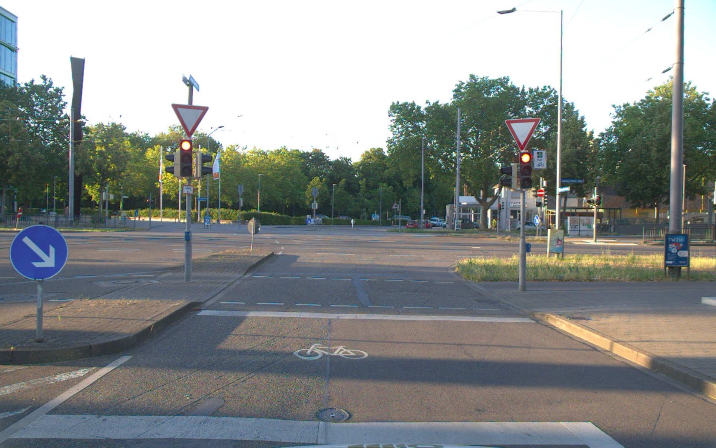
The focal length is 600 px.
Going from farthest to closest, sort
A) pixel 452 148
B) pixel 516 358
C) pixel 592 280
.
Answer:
pixel 452 148 > pixel 592 280 > pixel 516 358

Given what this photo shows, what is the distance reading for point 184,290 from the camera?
12633 millimetres

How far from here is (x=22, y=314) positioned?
9.60 meters

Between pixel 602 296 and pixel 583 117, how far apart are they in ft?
167

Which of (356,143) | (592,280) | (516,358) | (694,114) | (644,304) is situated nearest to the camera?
(516,358)

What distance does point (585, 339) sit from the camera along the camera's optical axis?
27.6 feet

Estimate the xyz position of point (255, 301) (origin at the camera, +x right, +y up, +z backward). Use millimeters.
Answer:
(-2065, -1469, -11492)

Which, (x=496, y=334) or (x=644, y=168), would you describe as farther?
(x=644, y=168)

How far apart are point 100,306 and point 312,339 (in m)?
3.76

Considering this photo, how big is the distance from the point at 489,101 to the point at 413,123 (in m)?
8.56

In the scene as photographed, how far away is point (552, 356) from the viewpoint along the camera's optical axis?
724 cm

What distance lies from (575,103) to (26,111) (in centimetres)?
5991

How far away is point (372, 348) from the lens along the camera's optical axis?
757 cm

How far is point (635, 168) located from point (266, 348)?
61.2m

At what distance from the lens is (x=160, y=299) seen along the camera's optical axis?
434 inches

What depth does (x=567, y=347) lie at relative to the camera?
25.8 ft

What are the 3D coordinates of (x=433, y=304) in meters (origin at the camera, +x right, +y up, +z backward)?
(1.38, -1.57, -11.86)

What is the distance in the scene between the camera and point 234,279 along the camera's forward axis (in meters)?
14.7

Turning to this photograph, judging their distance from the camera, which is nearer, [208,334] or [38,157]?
[208,334]

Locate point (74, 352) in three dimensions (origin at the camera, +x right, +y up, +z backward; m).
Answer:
(-3.11, -1.36, -6.46)

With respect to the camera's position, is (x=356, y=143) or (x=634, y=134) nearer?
(x=356, y=143)

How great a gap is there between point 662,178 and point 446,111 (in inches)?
915

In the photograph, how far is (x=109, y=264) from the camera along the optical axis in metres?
18.9
